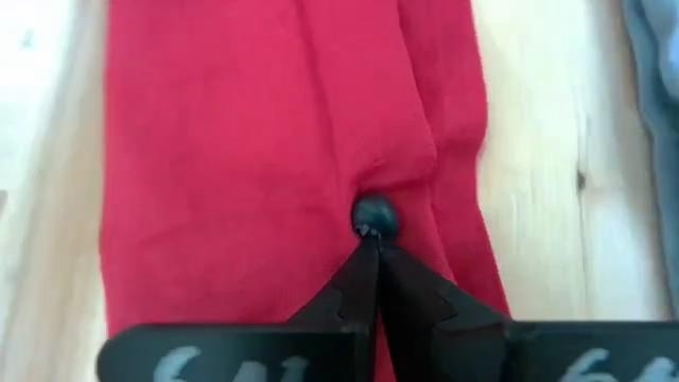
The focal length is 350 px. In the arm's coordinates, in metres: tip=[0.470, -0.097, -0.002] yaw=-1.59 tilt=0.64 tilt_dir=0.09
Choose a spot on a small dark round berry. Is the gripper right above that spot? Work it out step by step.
Small dark round berry: pixel (373, 216)
Going straight down, the gripper lands at: (374, 256)
Error right in the image ≈ 0.000 m
Error up in the image ≈ 0.011 m
Image right, in the arm's axes = (cos(yaw), sin(yaw)) = (cos(-1.59), sin(-1.59)) = (-0.019, -1.000)
Image up, in the arm's axes = (-sin(yaw), cos(yaw)) = (1.000, -0.019)
Move = error right × image right + error up × image up = 0.000 × (-0.019, -1.000) + 0.011 × (1.000, -0.019) = (0.011, 0.000) m
New position = tip + move = (0.470, -0.097) + (0.011, 0.000) = (0.481, -0.097) m
Length of the move = √(0.011² + 0.000²) = 0.011 m
Lined up (within 0.02 m)? 0.011 < 0.02, so yes
